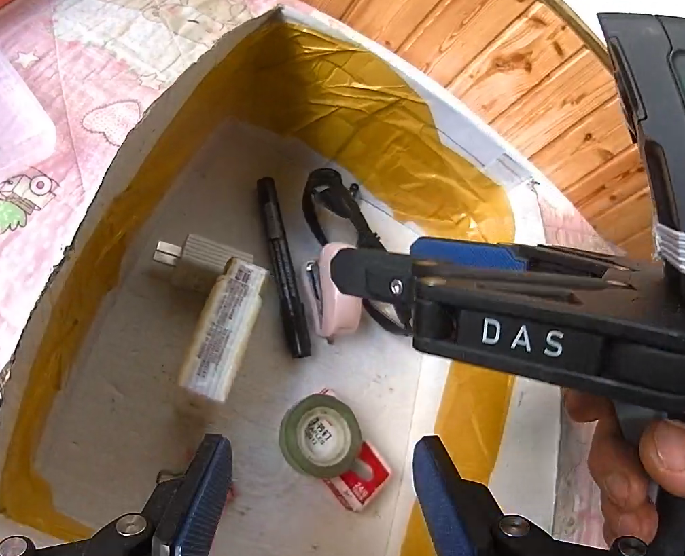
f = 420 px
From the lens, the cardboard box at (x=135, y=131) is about 13.8 centimeters away.
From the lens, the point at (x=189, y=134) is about 22.7 centimeters away.
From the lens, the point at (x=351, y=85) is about 27.1 centimeters away.
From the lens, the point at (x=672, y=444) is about 8.7 centimeters away.
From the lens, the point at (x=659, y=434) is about 9.1 centimeters away.
